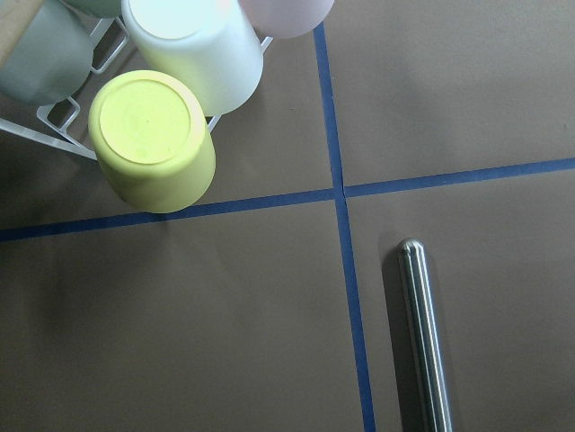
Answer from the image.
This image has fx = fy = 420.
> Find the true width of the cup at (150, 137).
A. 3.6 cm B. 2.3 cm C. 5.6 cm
C
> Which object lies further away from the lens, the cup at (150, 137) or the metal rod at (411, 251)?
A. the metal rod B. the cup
A
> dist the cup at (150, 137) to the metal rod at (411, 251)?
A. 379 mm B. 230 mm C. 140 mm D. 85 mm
B
